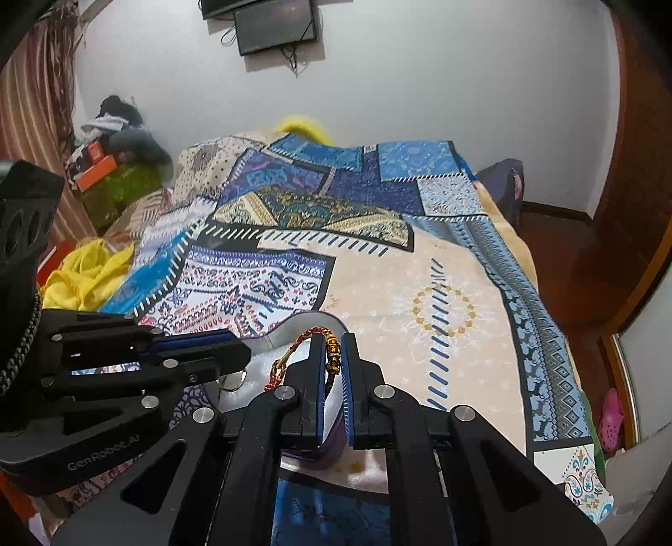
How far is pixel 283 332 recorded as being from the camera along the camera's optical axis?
17.5 centimetres

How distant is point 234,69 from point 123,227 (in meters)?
0.97

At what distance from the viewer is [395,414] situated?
0.07 meters

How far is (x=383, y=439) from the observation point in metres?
0.07

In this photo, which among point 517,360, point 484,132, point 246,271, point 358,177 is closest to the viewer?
point 517,360

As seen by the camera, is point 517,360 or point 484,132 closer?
point 517,360

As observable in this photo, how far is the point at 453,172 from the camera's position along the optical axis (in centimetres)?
50.2

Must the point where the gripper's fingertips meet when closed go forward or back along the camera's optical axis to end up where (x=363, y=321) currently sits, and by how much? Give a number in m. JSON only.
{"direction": "forward", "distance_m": 0.071}

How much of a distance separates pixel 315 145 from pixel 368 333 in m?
0.74

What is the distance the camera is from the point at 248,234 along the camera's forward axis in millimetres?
275

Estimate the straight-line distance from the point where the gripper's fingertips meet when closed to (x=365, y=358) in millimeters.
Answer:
56

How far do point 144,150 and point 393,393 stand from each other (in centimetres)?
180.0

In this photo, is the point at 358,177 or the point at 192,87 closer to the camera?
the point at 358,177

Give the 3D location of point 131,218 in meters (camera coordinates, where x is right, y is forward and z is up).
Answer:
(-0.873, 0.886, 0.266)

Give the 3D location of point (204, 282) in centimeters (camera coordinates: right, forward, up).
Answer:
(-12.9, 25.0, -0.5)

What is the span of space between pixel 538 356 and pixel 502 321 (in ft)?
0.15

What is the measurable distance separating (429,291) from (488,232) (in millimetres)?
252

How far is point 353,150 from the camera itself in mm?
696

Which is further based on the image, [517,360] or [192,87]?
[192,87]

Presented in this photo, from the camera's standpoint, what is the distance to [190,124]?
1.20 meters

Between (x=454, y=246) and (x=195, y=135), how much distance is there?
1599mm

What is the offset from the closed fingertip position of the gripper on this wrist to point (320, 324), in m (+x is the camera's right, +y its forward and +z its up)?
(-0.006, 0.046, 0.005)

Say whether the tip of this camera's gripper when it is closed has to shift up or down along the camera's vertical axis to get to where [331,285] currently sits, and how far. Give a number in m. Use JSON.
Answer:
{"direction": "up", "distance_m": 0.030}

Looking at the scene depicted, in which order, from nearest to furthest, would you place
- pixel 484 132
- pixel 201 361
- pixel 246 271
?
pixel 201 361, pixel 246 271, pixel 484 132

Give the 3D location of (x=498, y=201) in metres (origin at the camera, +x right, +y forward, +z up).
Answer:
(0.822, 1.016, 0.367)

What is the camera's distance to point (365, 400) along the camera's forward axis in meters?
0.08

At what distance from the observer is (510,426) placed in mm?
112
